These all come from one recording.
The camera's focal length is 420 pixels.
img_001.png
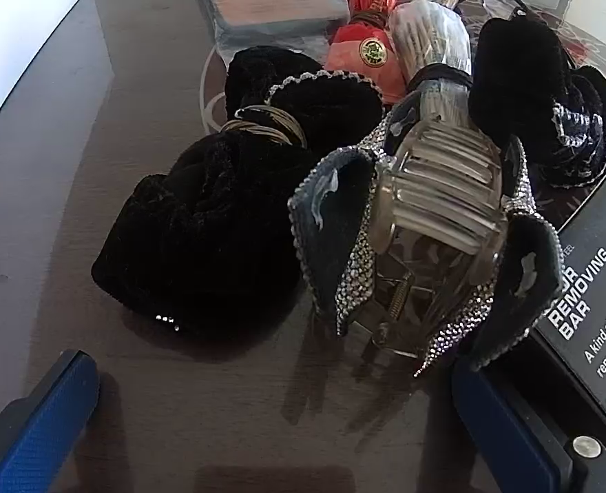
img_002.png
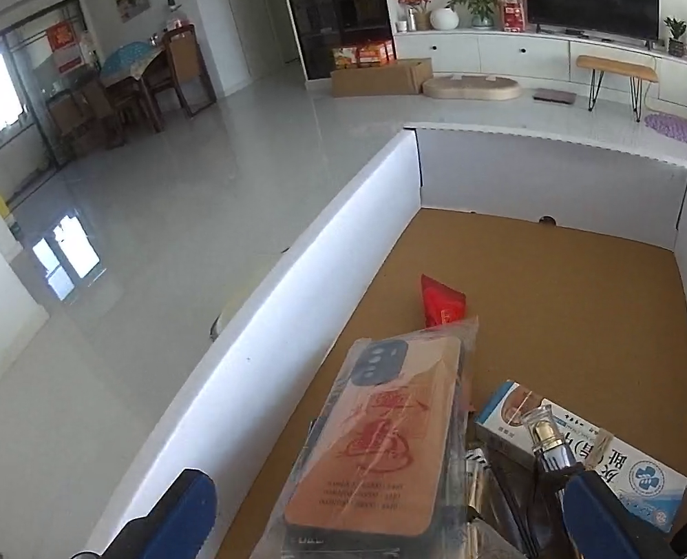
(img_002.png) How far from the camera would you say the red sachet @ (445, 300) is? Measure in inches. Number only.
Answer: 12
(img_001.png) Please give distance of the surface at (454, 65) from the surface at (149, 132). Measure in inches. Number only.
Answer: 5
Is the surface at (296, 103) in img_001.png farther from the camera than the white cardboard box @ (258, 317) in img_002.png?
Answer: no
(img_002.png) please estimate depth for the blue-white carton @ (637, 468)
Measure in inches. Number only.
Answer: 7
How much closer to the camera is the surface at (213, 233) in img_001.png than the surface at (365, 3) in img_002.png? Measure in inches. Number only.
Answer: 103
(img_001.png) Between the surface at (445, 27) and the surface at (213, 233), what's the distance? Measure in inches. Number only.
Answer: 6
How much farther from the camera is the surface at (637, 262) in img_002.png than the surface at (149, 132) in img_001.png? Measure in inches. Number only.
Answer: 7
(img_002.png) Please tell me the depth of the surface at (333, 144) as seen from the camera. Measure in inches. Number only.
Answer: 89
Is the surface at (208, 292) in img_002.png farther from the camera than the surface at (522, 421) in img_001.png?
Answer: yes
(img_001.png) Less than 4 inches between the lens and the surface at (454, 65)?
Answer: no
